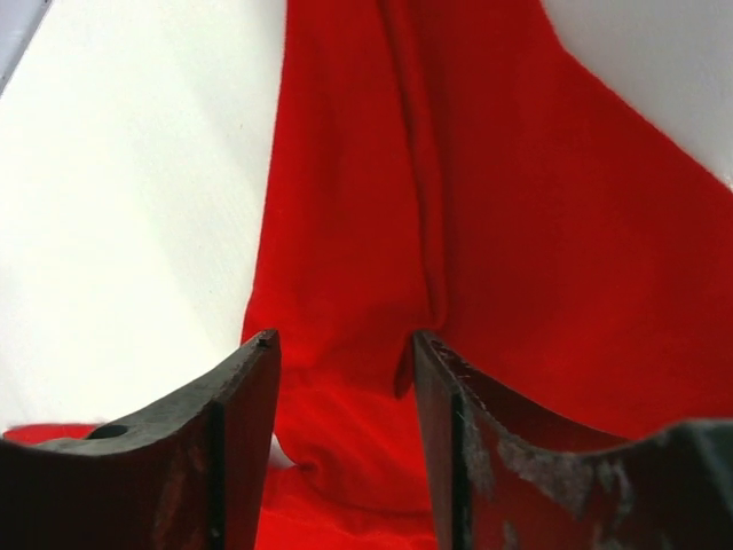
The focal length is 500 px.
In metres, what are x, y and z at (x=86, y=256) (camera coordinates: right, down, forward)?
(-0.142, -0.010, 0.245)

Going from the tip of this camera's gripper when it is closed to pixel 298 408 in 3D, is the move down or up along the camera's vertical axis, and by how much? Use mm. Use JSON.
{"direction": "down", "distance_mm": 31}

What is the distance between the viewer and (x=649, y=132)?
0.355ft

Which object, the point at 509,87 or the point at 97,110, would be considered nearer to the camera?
the point at 509,87

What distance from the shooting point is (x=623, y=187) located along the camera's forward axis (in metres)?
0.115

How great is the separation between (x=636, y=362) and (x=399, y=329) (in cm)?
6.5

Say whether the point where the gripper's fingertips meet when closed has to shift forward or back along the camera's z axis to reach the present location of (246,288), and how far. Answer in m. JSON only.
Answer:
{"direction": "forward", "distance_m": 0.044}

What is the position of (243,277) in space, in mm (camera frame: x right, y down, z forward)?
(-48, 1, 192)

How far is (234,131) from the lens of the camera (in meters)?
0.166

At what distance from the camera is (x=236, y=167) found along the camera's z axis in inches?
6.76

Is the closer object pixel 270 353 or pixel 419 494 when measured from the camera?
pixel 270 353

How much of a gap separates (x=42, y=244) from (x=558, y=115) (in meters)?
0.267

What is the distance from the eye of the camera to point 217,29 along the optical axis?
0.153m

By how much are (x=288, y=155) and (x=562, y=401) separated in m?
0.108

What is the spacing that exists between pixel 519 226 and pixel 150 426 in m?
0.100

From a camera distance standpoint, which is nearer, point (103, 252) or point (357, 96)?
point (357, 96)

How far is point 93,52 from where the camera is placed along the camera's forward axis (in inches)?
7.24

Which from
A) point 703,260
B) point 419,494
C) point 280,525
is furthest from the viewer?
point 280,525

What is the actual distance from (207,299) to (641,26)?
174 mm

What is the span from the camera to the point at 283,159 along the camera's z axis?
0.153 metres

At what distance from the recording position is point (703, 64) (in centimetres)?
9.8

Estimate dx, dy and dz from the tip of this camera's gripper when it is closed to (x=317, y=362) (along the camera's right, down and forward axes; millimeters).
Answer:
(-11, 10, 23)

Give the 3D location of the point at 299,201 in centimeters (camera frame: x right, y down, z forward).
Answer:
(-2.1, -2.3, 15.5)

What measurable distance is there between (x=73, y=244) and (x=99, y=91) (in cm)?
9.1

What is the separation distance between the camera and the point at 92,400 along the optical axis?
12.24 inches

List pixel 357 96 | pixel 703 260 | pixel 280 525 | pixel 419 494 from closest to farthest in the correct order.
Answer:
pixel 703 260
pixel 357 96
pixel 419 494
pixel 280 525

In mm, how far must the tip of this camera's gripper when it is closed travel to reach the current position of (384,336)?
16
